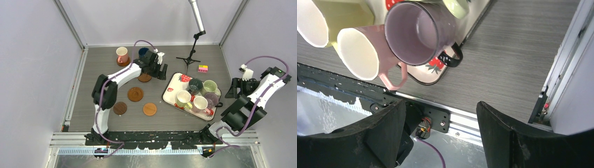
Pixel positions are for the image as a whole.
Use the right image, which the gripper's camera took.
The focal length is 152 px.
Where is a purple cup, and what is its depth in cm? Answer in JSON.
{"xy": [416, 31], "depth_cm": 28.4}
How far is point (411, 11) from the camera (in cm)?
23.1
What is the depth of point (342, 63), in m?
0.438
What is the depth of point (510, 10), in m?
0.229
